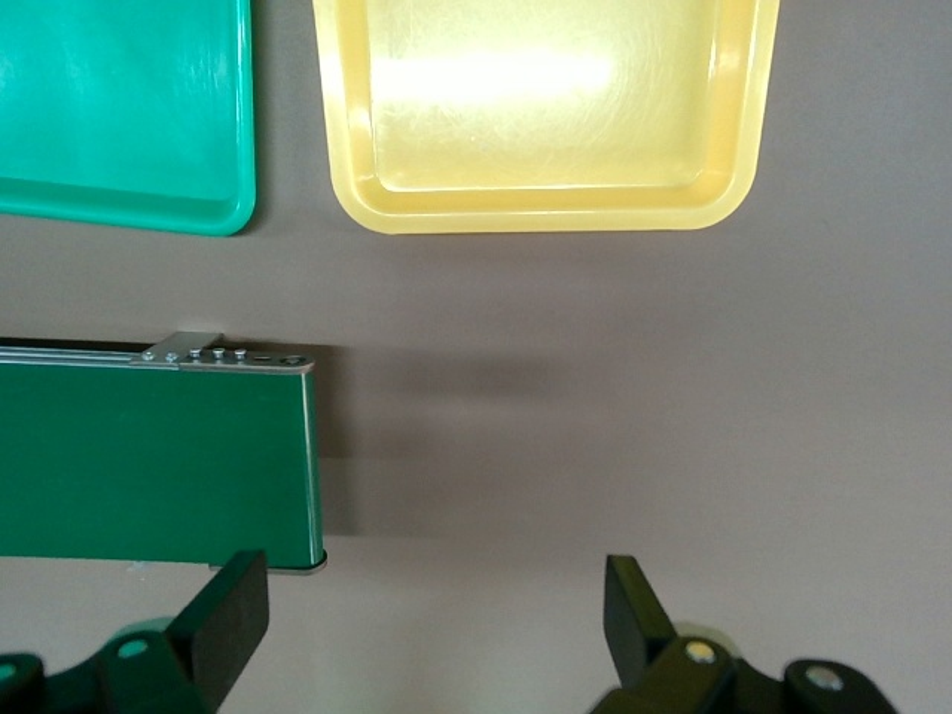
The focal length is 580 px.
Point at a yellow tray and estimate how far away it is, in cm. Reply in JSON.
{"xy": [481, 115], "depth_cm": 37.2}
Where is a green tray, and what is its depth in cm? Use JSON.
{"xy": [127, 110], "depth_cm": 37.3}
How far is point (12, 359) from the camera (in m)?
0.366
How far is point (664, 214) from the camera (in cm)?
37.0
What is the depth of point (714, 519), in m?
0.474
